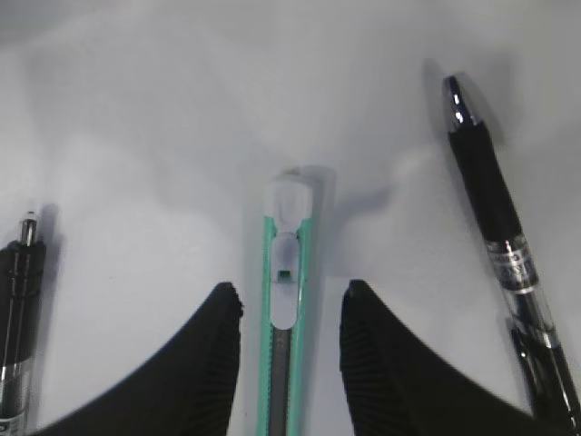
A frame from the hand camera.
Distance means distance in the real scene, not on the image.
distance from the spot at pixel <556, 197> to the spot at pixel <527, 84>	38 mm
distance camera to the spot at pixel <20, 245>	149 mm
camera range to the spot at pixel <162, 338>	164 mm
